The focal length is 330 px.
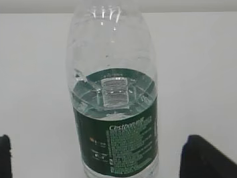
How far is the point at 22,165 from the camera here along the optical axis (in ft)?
0.930

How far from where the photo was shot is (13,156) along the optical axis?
0.292 m

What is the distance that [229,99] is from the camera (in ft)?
1.101

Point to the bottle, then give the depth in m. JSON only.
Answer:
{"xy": [115, 124], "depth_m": 0.207}

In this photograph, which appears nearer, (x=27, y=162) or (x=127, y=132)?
(x=127, y=132)

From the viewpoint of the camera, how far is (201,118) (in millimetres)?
317

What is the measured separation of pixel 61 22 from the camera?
48.6 cm

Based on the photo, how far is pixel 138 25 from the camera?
1.513 ft

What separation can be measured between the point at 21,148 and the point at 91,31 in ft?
0.529

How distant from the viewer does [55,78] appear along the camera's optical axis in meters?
0.380

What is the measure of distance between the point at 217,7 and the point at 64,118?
0.294 meters

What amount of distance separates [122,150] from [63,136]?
103 millimetres

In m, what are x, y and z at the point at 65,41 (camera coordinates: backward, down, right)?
(-0.443, -0.065, -0.072)

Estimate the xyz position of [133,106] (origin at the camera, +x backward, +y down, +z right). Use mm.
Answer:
(-206, 11, 9)

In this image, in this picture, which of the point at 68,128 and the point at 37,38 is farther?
the point at 37,38

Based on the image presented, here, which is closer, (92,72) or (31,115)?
(92,72)

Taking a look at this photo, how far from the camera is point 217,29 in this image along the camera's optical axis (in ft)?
1.459
